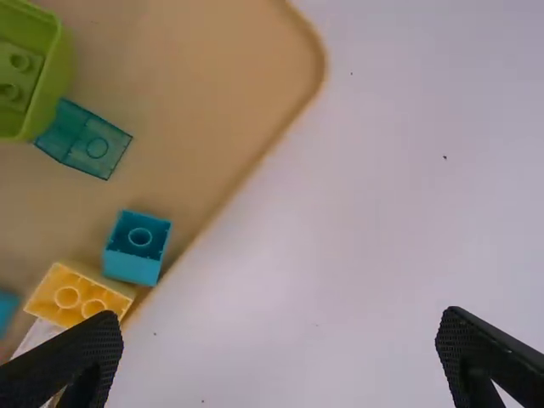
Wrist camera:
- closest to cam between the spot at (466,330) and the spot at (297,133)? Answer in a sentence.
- It's the spot at (466,330).
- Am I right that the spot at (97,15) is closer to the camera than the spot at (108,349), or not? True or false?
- False.
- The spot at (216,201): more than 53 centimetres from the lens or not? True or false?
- False.
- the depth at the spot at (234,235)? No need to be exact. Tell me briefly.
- Somewhere near 24 centimetres.
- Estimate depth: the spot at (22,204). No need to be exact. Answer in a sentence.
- It's roughly 20 centimetres from the lens.
